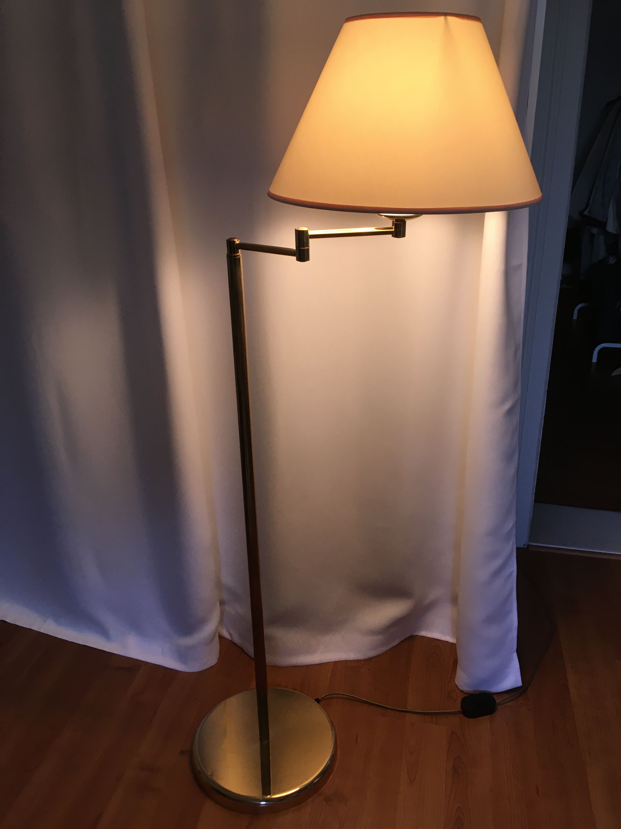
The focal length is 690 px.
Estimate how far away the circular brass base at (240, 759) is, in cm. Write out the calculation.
Edges: (192, 749), (336, 749)
Real size ≈ 31.0 cm
Size in the image = 336 - 192 = 144 px
Depth = focal length · real size / size in the image = 690 · 31.0 / 144 = 148.5 cm
